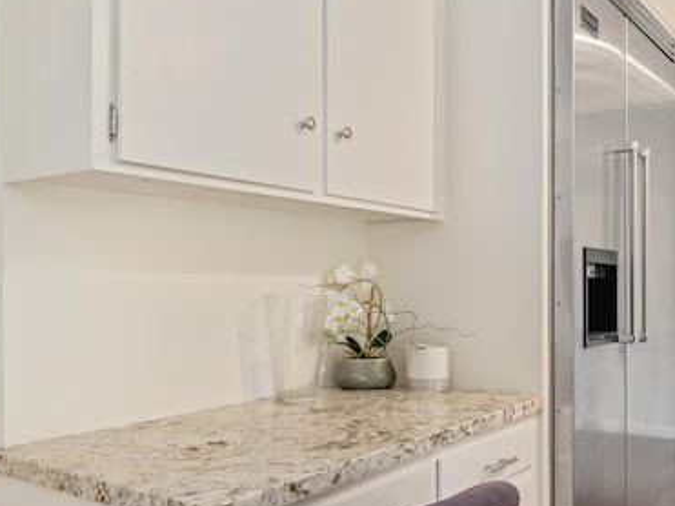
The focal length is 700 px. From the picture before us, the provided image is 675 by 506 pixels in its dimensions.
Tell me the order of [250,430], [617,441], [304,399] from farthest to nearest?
[617,441], [304,399], [250,430]

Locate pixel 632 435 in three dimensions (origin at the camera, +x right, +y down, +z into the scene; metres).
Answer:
(1.05, 0.65, 2.44)

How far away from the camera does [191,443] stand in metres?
1.43

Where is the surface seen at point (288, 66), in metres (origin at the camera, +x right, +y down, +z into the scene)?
(-0.11, -0.44, 1.68)

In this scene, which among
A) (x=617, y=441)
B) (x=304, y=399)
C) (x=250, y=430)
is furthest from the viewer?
(x=617, y=441)

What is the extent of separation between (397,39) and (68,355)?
4.10 ft

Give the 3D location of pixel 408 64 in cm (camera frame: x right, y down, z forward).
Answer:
(21, -56, 210)

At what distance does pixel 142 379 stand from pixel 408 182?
3.07 feet

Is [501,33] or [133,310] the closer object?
[133,310]

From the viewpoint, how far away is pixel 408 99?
82.6 inches

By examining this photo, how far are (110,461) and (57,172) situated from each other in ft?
1.81

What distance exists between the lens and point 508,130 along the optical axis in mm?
2117

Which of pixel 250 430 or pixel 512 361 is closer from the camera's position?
pixel 250 430

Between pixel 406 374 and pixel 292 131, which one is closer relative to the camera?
pixel 292 131

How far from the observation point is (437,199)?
221 cm

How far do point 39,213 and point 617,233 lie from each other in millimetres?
1801

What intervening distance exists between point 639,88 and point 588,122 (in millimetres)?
576

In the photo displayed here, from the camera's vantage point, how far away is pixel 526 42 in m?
2.09

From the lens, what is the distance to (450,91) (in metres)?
2.26

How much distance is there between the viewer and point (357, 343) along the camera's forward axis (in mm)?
2195

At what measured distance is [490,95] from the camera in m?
2.17

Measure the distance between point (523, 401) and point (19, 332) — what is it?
129cm

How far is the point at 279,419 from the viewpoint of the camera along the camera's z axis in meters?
1.69
